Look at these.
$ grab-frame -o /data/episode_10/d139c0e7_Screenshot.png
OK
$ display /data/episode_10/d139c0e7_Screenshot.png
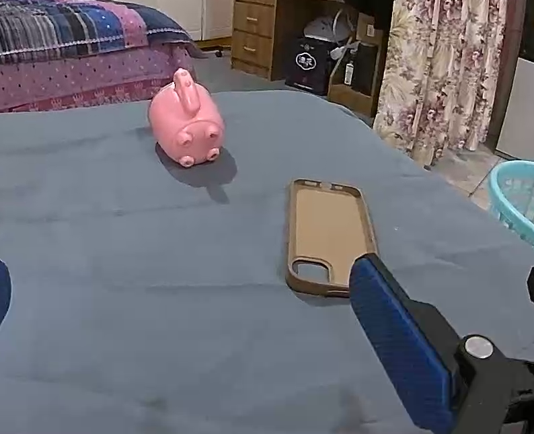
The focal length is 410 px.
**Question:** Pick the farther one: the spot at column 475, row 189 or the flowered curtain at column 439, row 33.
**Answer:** The spot at column 475, row 189

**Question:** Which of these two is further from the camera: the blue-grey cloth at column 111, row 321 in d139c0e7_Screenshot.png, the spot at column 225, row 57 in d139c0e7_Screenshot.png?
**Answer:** The spot at column 225, row 57 in d139c0e7_Screenshot.png

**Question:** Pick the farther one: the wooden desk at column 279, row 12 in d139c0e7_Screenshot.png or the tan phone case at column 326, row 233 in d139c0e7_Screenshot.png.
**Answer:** The wooden desk

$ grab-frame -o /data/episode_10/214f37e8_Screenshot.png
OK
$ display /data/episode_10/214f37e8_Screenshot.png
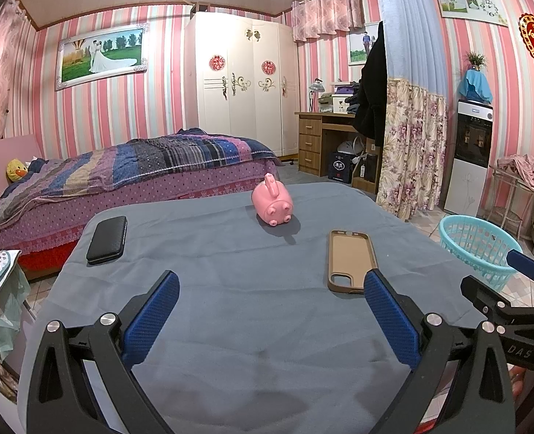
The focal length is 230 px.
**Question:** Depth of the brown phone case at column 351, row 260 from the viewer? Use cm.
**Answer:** 33.2 centimeters

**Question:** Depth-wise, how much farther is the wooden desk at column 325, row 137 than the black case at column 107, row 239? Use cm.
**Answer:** 198.4 centimeters

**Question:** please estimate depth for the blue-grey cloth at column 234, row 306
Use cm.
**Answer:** 26.3 centimeters

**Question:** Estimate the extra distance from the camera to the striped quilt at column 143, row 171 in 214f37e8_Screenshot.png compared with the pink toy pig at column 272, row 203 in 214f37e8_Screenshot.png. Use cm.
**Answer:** 63.8 centimeters

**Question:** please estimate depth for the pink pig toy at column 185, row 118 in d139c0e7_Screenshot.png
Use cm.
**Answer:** 40.4 centimeters

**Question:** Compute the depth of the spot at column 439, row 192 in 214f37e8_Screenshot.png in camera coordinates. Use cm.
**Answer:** 146.4 centimeters

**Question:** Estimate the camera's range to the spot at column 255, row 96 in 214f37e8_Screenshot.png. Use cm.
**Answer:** 267.6 centimeters

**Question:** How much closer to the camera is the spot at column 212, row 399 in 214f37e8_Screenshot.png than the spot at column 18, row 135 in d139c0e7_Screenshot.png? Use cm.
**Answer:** 27.7 centimeters

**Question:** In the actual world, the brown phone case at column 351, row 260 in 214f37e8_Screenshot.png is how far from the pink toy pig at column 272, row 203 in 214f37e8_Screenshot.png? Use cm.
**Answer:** 18.0 centimeters

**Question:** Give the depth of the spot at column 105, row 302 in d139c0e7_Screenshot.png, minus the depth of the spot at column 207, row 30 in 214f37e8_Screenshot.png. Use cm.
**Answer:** -170.9 centimeters

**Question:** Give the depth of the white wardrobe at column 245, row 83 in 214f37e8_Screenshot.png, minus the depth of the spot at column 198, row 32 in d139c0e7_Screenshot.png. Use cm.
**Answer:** -42.8 centimeters

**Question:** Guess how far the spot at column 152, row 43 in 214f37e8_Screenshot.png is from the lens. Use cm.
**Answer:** 206.6 centimeters

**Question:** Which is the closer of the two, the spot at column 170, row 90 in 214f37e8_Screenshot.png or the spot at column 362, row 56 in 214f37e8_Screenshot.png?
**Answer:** The spot at column 362, row 56 in 214f37e8_Screenshot.png

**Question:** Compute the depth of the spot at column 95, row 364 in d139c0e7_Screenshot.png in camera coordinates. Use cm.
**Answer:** 22.4 centimeters

